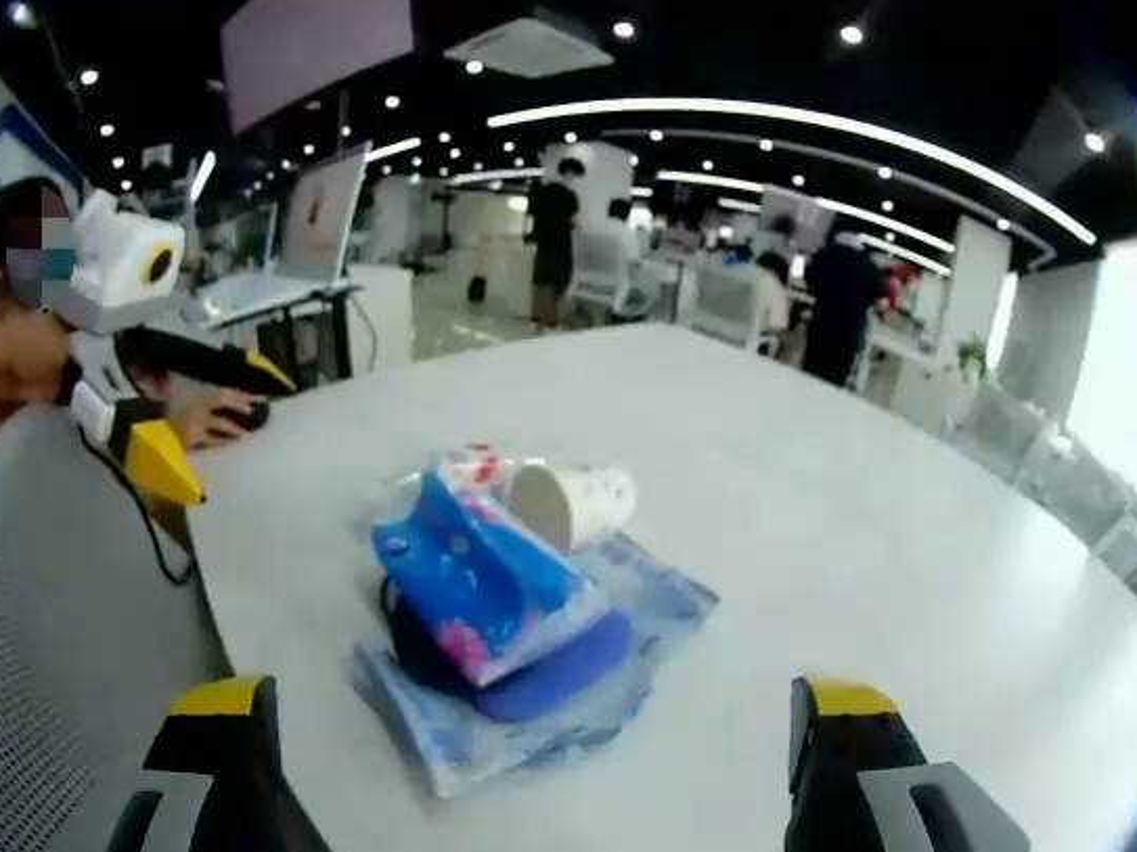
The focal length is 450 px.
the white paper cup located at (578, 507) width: 0.058 m
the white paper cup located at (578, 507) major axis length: 0.095 m
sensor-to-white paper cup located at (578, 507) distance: 0.305 m
